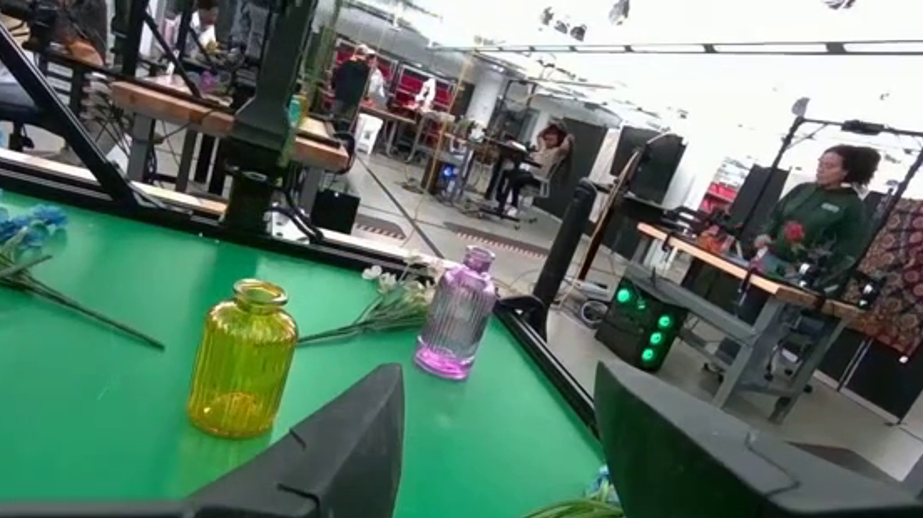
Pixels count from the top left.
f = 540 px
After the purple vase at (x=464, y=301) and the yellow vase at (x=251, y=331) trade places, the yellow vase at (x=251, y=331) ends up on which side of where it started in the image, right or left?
right

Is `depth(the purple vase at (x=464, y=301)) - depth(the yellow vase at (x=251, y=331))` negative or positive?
positive

